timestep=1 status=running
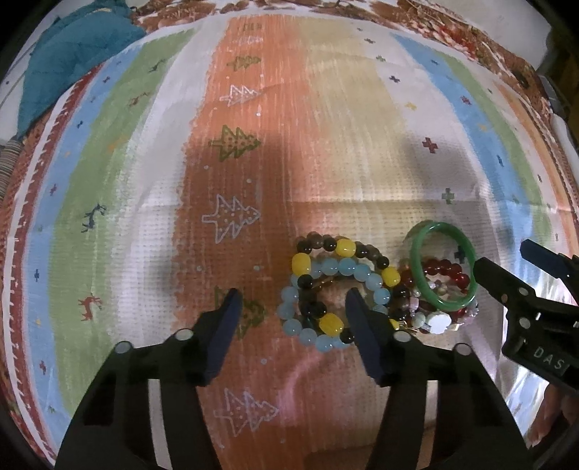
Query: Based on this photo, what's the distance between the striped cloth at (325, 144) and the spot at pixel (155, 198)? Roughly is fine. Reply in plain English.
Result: The striped cloth at (325, 144) and the spot at pixel (155, 198) are 0.15 m apart.
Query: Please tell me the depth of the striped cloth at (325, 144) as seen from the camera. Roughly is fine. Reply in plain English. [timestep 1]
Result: The image puts the striped cloth at (325, 144) at a depth of 0.17 m.
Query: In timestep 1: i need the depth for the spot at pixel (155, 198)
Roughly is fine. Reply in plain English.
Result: By my estimate, the spot at pixel (155, 198) is 0.15 m from the camera.
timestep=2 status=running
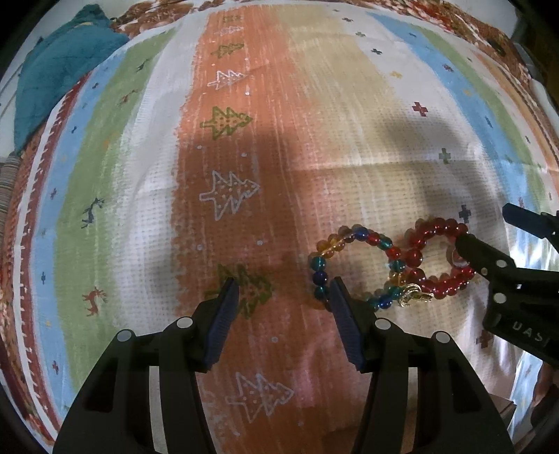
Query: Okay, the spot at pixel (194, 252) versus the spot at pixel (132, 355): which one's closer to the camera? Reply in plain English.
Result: For the spot at pixel (194, 252) versus the spot at pixel (132, 355), closer to the camera is the spot at pixel (132, 355).
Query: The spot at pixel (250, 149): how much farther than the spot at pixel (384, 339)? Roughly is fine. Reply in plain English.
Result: Compared with the spot at pixel (384, 339), the spot at pixel (250, 149) is farther from the lens by 0.08 m.
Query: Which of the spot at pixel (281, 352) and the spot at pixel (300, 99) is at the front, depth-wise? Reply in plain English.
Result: When the spot at pixel (281, 352) and the spot at pixel (300, 99) are compared by distance to the camera, the closer is the spot at pixel (281, 352).
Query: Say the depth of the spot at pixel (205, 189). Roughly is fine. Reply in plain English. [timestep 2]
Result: The spot at pixel (205, 189) appears at a camera distance of 0.14 m.
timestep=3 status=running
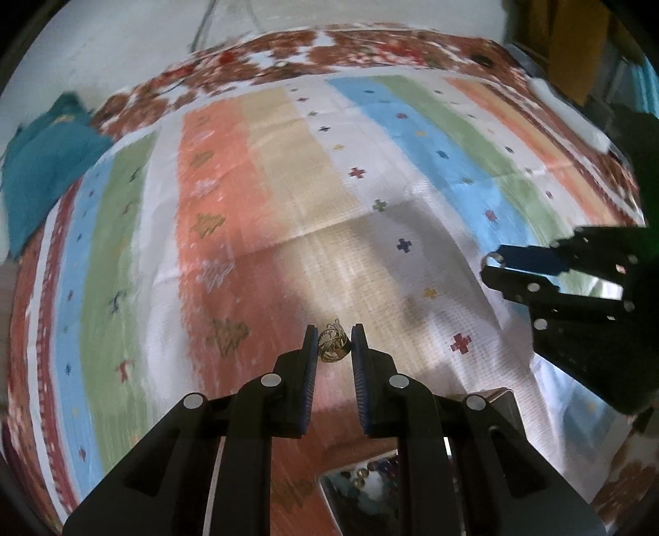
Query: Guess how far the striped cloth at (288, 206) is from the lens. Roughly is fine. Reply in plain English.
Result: From the lens, the striped cloth at (288, 206) is about 0.27 m away.
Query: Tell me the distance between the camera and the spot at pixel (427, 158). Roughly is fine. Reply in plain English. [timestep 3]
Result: The scene depth at the spot at pixel (427, 158) is 0.31 m.
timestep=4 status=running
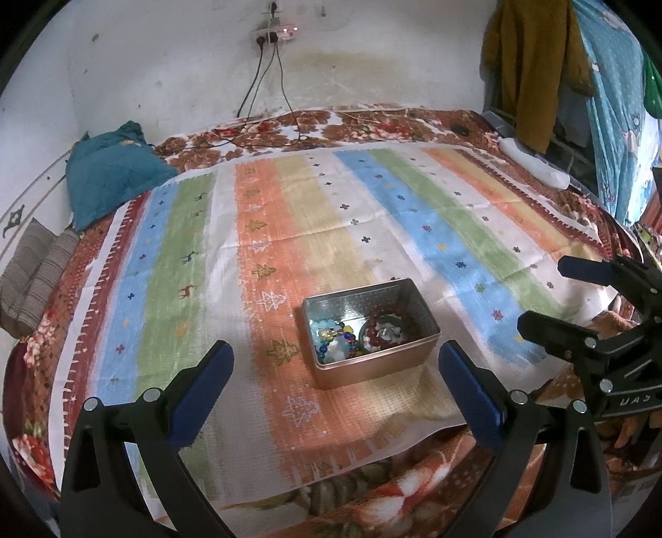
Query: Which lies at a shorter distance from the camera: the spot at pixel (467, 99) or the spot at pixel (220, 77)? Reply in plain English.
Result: Checking the spot at pixel (467, 99) against the spot at pixel (220, 77), the one with less depth is the spot at pixel (220, 77).
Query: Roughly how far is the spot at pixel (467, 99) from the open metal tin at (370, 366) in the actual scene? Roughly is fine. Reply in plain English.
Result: The spot at pixel (467, 99) and the open metal tin at (370, 366) sit about 1.50 m from each other.
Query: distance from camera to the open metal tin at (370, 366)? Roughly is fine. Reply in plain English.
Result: The distance between the lens and the open metal tin at (370, 366) is 0.26 m.
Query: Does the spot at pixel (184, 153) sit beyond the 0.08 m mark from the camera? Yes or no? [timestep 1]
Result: yes
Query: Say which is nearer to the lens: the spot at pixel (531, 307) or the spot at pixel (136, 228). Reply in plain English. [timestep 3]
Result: Of the spot at pixel (531, 307) and the spot at pixel (136, 228), the camera is closer to the spot at pixel (531, 307).
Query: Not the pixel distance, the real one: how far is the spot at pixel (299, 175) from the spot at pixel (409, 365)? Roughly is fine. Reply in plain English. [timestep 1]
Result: The direct distance between the spot at pixel (299, 175) and the spot at pixel (409, 365) works out to 0.14 m.
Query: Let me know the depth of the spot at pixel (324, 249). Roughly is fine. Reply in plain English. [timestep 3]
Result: The camera is separated from the spot at pixel (324, 249) by 0.25 m.
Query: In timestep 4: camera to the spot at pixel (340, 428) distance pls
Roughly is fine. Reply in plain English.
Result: Measured from the camera, the spot at pixel (340, 428) is 0.24 m away.
